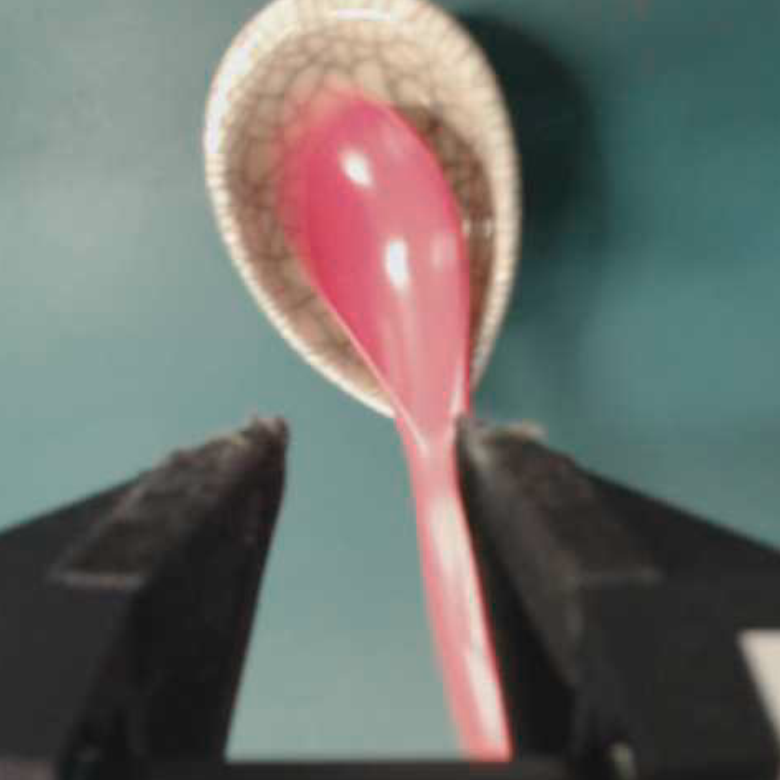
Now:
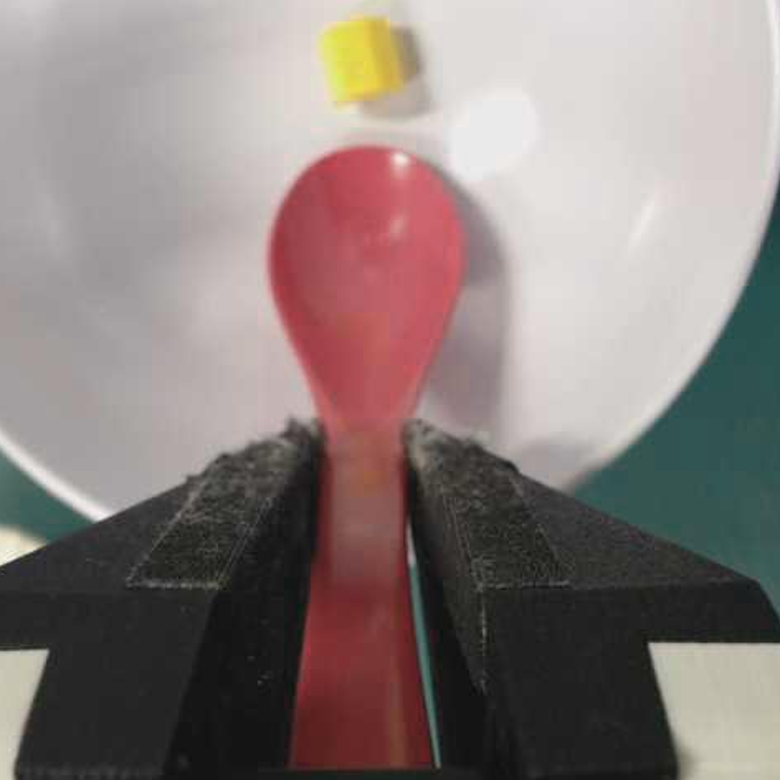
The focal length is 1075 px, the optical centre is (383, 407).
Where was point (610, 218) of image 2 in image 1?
out of view
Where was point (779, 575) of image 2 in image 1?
out of view
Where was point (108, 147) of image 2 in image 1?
out of view
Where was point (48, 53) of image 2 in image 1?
out of view
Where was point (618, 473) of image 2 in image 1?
out of view
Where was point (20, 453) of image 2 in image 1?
out of view
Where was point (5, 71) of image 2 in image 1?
out of view
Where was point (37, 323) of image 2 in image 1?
out of view
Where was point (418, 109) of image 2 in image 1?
out of view
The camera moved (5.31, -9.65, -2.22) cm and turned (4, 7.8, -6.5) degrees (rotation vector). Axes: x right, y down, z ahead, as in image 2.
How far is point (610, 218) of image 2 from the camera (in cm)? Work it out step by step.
Same point in image 1: out of view, so can't triangulate
Depth by eye ≈ 20.0 cm
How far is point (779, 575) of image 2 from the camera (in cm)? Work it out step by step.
Same point in image 1: out of view, so can't triangulate
Depth by eye ≈ 23.5 cm
